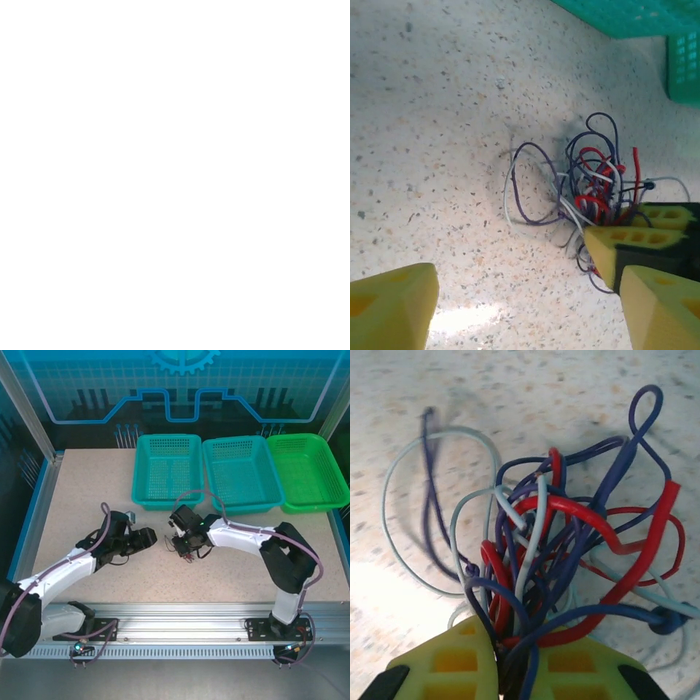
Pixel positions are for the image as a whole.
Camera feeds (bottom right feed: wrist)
1. How far into the scene is point (539, 622), counting from the camera? Reply in plain English.
69 millimetres, roughly.
2. Not the pixel distance, the real one: how far is point (453, 506) from point (540, 434)? Reply in plain English.
About 45 millimetres apart.
3. What's the depth to point (540, 434)? Reply in plain English.
About 111 millimetres from the camera.
